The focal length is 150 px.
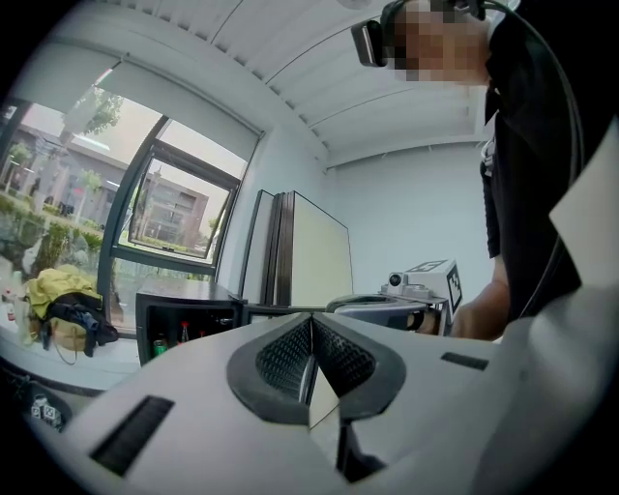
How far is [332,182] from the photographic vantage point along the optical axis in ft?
4.048

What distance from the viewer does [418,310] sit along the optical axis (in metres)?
0.131

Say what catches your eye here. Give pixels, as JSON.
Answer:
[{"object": "small black fridge", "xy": [185, 324]}]

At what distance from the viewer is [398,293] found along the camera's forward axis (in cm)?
17.6

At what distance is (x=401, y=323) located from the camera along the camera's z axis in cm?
12.5

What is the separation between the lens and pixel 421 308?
0.428ft

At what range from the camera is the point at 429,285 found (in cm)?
14.8

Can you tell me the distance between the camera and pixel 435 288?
0.462 feet

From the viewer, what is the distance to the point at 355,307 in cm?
13.1
